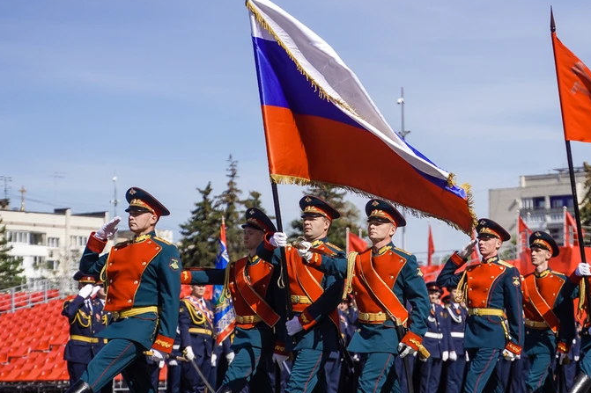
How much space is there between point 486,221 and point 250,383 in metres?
2.97

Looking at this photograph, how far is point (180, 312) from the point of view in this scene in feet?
52.1

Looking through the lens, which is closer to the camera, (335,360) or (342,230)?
(335,360)

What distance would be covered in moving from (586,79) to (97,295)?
6762 mm

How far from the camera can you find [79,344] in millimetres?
14512

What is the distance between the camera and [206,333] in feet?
56.1

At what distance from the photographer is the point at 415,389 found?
1829 centimetres

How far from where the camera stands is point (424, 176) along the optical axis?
9.58m

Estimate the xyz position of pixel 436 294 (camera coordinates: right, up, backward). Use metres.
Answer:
(2.27, -1.59, -18.18)

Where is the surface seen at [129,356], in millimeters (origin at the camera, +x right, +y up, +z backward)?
(-1184, -1140, -8059)

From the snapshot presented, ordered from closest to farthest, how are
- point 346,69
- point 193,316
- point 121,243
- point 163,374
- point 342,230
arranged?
1. point 121,243
2. point 346,69
3. point 193,316
4. point 163,374
5. point 342,230

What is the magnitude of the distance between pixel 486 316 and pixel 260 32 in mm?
3479

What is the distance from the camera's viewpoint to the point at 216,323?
17558 millimetres

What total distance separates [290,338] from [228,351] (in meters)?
8.74

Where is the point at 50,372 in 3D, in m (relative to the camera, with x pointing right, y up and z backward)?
(-5.78, -4.16, -26.77)

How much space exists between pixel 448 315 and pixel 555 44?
8.04 meters

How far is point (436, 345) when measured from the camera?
18386 mm

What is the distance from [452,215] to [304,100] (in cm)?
162

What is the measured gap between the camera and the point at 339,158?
9.81 m

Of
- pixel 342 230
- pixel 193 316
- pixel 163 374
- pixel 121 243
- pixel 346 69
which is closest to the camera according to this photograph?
pixel 121 243

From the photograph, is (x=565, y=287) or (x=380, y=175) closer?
(x=380, y=175)

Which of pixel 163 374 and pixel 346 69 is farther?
pixel 163 374

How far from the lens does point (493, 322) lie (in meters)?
10.8
